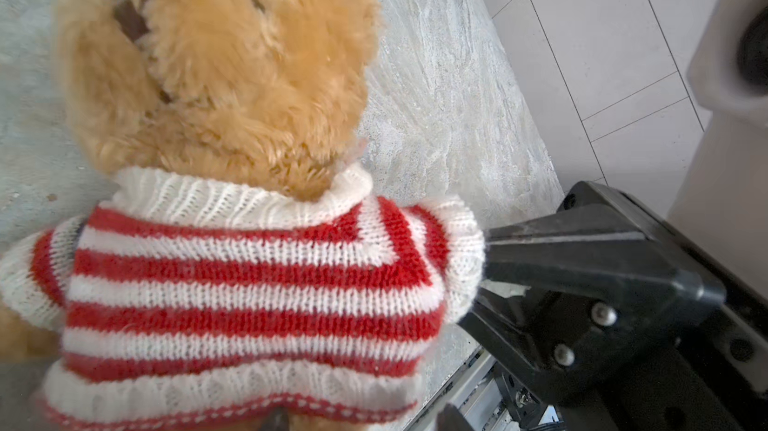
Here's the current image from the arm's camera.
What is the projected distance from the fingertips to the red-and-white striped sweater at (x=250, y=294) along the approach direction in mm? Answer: approx. 15 mm
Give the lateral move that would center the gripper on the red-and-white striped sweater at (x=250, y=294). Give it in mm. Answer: left 32 mm
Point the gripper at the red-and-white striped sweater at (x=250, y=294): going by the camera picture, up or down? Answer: up
